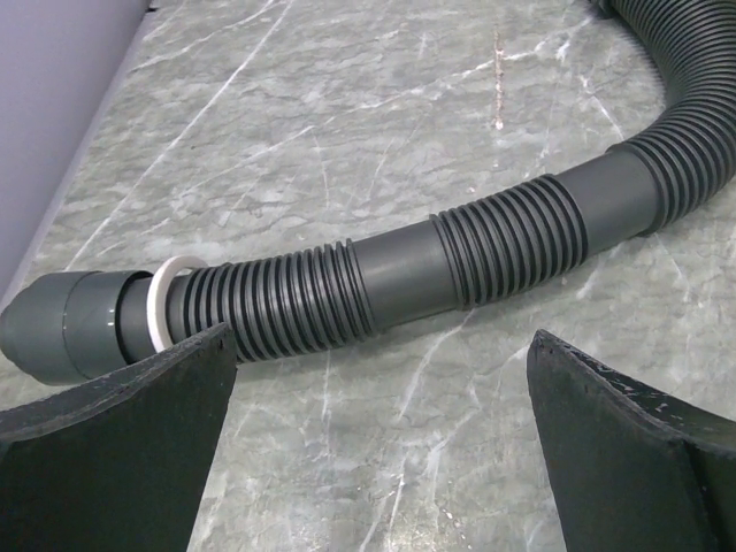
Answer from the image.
Depth-wise, point (189, 258) or point (306, 30): which comes first? Reply in plain English.
The closer one is point (189, 258).

Depth estimate for point (257, 495), please. Reply in plain English.
Around 21.4 cm.

For this image, is the camera closer to point (283, 81) or not, when compared with point (725, 399)?
no

Now find how far point (283, 81) is from point (306, 30). Reply in plain English.
Best guess: 5.7 cm.

Is point (131, 443) nearer to the camera than point (666, 91), or the other way round? Reply in plain English.
point (131, 443)

